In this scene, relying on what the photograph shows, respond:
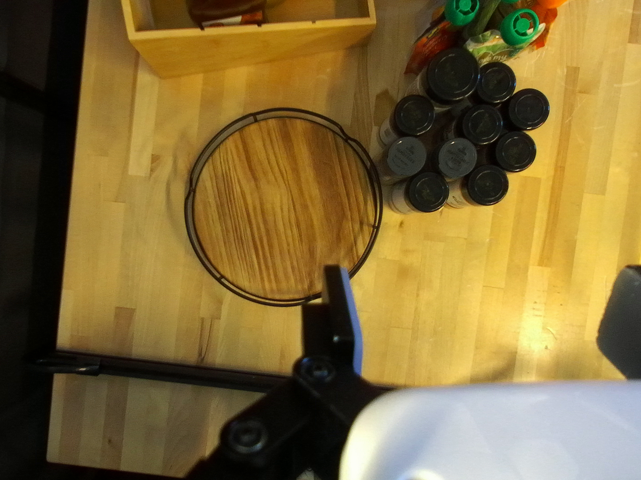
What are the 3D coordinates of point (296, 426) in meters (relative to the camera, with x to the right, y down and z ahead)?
(-0.005, 0.039, 0.096)

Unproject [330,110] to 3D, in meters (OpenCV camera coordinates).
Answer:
(0.012, -0.168, 0.611)

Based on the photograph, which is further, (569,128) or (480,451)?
(569,128)

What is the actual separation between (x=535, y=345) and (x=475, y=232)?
0.555 feet

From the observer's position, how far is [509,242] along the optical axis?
0.63 m

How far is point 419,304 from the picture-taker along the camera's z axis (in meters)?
0.62

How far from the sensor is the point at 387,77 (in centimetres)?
61.4

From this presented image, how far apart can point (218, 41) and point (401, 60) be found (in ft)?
0.79

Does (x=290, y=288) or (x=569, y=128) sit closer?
(x=290, y=288)

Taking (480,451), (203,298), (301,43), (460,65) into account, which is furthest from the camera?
(203,298)

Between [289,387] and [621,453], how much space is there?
6.1 centimetres

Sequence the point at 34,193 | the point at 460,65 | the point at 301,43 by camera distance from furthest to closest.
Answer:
1. the point at 34,193
2. the point at 301,43
3. the point at 460,65

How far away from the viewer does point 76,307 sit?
59.7cm

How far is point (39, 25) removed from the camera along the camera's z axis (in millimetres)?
740

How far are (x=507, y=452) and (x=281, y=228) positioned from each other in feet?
1.72

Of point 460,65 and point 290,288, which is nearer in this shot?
point 460,65

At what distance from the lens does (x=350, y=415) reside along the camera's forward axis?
93 millimetres

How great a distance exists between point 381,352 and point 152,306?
1.018 feet

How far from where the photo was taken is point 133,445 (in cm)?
60.8

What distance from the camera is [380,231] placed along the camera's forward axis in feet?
2.03

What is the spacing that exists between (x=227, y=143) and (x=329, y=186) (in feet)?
0.46

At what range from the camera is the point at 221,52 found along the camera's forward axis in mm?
545

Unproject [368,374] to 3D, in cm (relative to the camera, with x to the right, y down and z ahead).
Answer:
(6.3, 18.0, 62.4)
